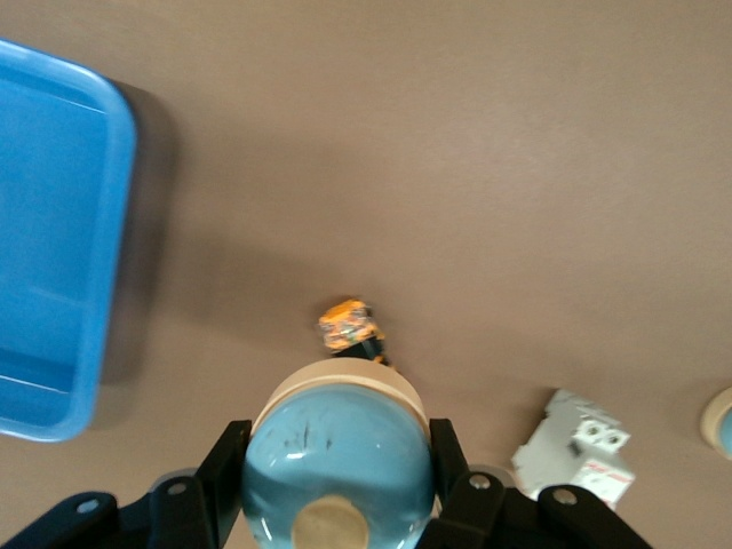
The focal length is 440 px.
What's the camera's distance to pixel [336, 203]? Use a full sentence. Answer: As far as I can tell, pixel [336, 203] is 30.2 cm from the camera.
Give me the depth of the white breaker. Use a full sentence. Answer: From the lens, the white breaker is about 30.3 cm away.
